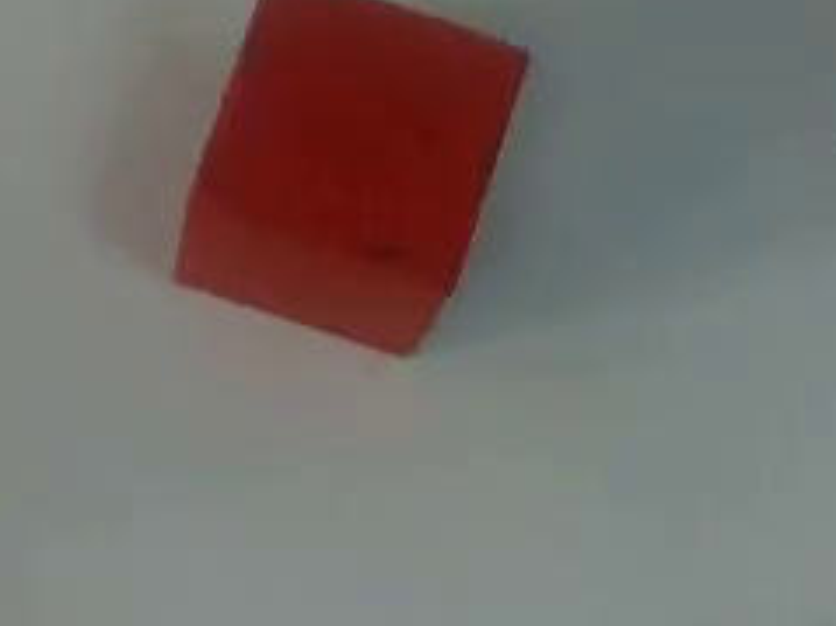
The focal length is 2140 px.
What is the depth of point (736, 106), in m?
0.44
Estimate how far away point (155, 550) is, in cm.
40.4
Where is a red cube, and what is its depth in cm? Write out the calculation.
Location: (369, 110)
Opposite edges: (296, 321), (400, 9)
Apparent span = sqrt((400 - 296)^2 + (321 - 9)^2) = 329 px
True span: about 6.3 cm
Distance from the camera = focal length * true span / apparent span = 2140 * 6.3 / 329 = 41.0 cm
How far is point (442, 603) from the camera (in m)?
0.41
